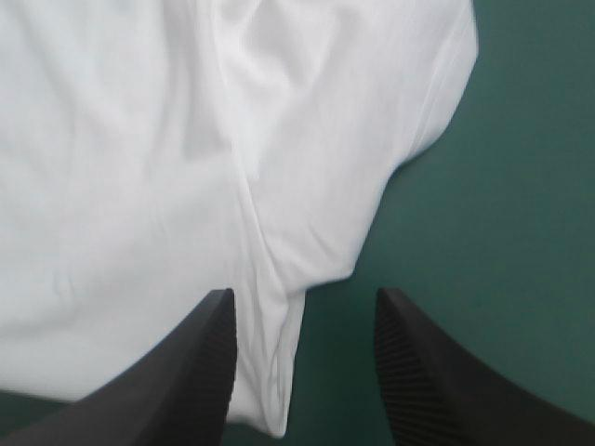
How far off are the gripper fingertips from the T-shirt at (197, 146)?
The gap is 5.6 in.

